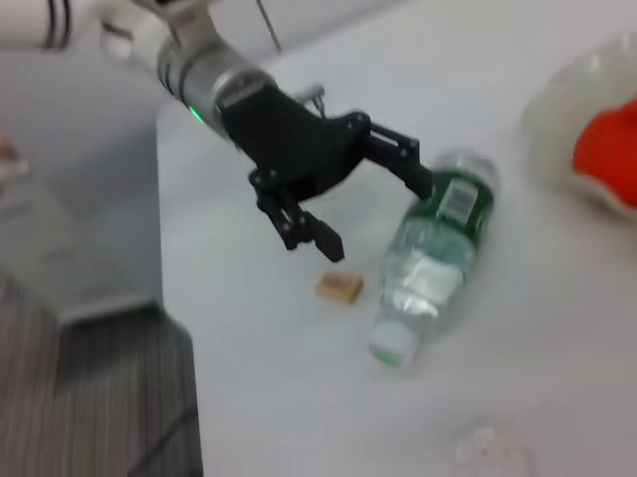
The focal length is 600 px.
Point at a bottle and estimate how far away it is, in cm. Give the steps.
Position in the image: (430, 258)
Edge pixels: (394, 239), (467, 276)
Size in the image = sqrt((467 - 394)^2 + (276 - 239)^2) = 82 px
True size: about 5.7 cm
Depth = focal length * true size / size in the image = 600 * 5.7 / 82 = 41.7 cm
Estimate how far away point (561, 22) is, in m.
0.66
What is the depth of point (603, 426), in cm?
34.3
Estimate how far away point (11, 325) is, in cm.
178.2
